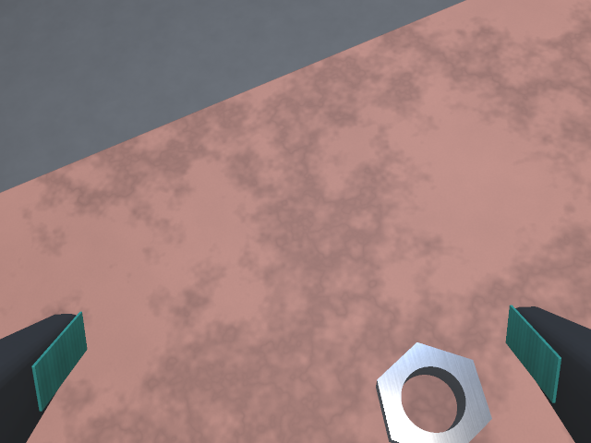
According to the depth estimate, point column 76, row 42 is 129 cm from the camera.
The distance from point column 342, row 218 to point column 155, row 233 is 10 cm.
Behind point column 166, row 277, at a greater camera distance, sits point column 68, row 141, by 90 cm.
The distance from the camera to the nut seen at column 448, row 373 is 21 cm.
